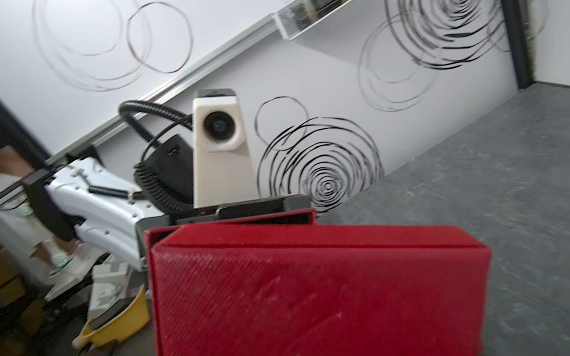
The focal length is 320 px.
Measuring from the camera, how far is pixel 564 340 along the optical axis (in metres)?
0.289

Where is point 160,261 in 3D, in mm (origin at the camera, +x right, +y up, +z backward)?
(-29, -18, -78)

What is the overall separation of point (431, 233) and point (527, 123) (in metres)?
0.679

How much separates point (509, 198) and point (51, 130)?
33.96 inches

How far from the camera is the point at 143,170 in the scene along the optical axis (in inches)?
12.00

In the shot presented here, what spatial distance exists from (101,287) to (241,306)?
2.929ft

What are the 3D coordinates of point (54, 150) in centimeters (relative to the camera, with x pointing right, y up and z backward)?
(-46.6, 5.0, -70.9)

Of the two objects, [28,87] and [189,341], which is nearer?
[189,341]

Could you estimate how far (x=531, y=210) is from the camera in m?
0.427

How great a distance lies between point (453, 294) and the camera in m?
0.071

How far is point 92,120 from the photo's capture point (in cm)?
69.5

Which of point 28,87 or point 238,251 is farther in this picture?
point 28,87

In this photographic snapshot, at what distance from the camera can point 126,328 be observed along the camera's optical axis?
2.458ft

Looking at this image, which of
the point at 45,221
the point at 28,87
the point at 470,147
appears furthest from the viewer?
the point at 28,87

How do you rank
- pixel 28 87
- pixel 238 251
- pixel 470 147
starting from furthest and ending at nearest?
pixel 28 87 > pixel 470 147 > pixel 238 251

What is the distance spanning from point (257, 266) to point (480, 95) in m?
0.856

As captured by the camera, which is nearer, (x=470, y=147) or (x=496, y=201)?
(x=496, y=201)

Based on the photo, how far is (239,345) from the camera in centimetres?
7.8

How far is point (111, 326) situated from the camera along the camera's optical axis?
73.7cm

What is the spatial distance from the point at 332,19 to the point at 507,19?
41.2cm

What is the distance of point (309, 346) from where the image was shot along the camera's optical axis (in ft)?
0.249

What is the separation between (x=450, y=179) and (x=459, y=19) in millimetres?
362

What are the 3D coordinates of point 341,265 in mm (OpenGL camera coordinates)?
(14, -19, -73)
